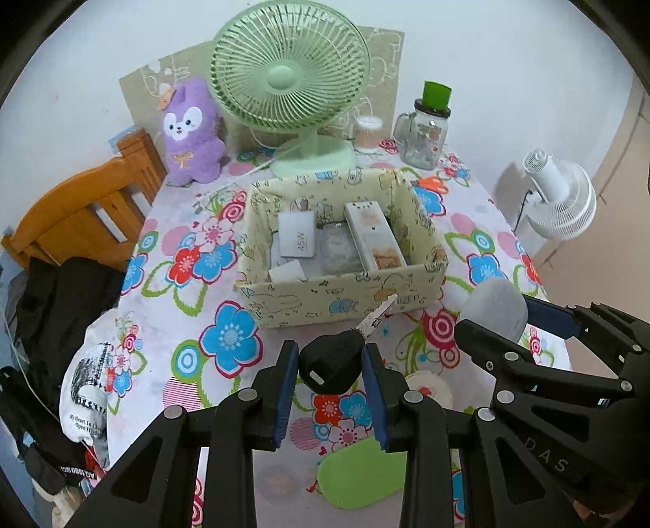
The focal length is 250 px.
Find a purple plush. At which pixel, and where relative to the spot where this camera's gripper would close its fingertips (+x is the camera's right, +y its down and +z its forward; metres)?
(191, 134), offset (-0.256, -0.315, 0.226)

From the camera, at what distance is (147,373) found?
25.3 cm

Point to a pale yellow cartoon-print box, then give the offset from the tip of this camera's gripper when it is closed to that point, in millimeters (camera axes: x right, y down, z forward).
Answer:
[337, 299], offset (10, -20, 103)

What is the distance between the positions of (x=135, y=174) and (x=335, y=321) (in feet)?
1.873

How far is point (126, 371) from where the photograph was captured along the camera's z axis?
0.251 meters

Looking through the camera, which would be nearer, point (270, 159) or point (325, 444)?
point (325, 444)

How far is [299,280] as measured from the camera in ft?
0.680

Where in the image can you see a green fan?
(289, 69)

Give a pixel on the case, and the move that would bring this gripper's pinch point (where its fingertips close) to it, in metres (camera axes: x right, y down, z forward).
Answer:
(496,309), offset (0.102, -0.019, -0.005)

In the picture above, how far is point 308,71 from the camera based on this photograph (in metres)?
0.216

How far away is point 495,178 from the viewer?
0.662 m

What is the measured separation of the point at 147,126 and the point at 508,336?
0.694 m

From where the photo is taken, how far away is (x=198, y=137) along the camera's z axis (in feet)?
1.201

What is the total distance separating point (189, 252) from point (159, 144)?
33.5 centimetres

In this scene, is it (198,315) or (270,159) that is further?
(270,159)

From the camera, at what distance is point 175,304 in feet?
1.002

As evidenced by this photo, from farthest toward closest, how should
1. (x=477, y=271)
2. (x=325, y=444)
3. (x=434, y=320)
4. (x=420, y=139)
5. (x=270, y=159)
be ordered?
(x=270, y=159), (x=420, y=139), (x=477, y=271), (x=434, y=320), (x=325, y=444)

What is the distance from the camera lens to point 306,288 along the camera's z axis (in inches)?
8.38

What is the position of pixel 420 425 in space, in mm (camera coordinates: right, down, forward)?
(28, 43, 63)

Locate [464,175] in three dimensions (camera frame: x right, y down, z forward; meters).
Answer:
(0.307, -0.242, 0.459)

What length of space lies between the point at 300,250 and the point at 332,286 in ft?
0.360

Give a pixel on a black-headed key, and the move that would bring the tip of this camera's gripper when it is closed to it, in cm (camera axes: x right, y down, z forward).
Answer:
[331, 364], offset (0.2, 0.5, -1.1)
